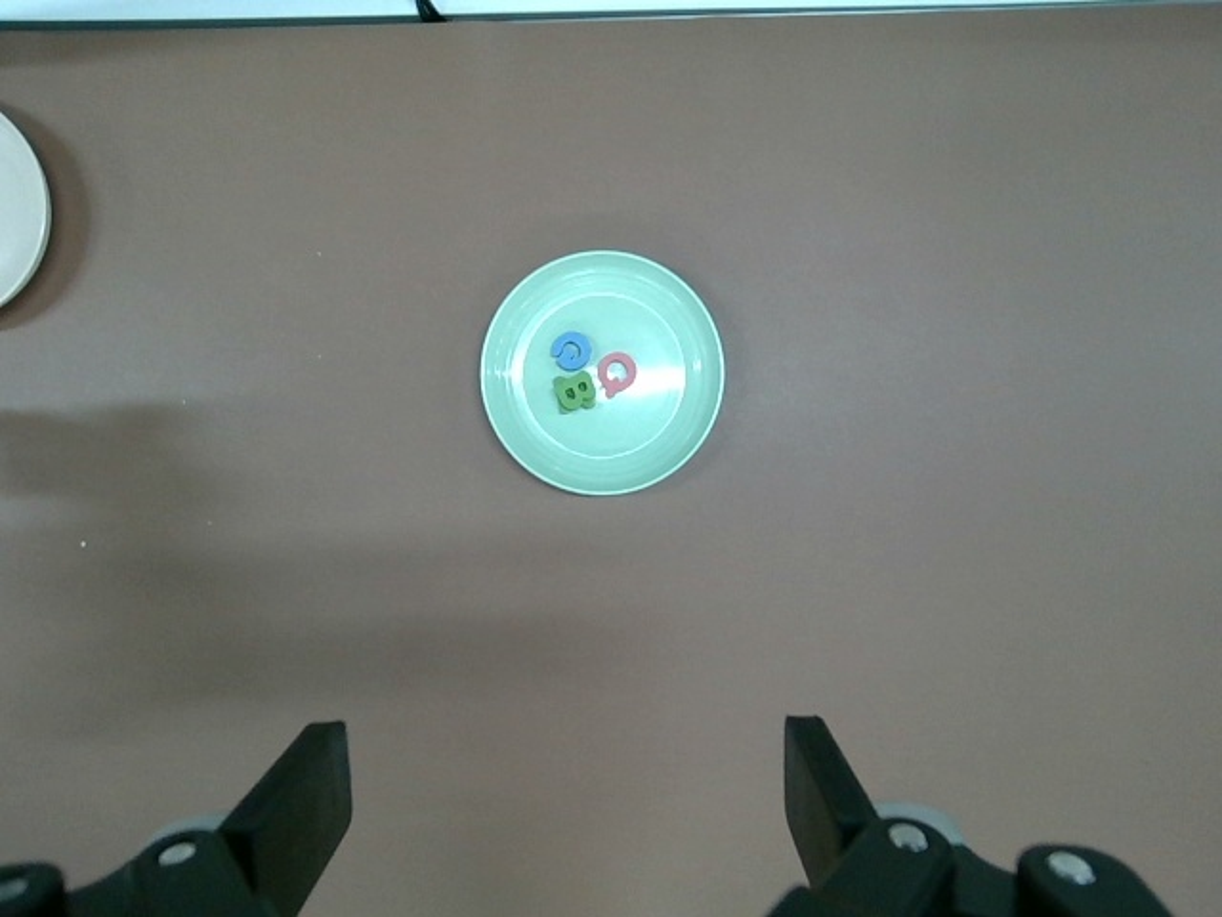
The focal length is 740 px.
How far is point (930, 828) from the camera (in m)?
0.11
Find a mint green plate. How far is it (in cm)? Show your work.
Position in the image: (634, 438)
Opposite edges: (602, 251), (602, 493)
Size in the image = 493 - 251 = 242 px
True size ≈ 19.8 cm
Depth = focal length · true size / size in the image = 740 · 19.8 / 242 = 60.5 cm
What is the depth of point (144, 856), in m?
0.10
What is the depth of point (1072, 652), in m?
0.62
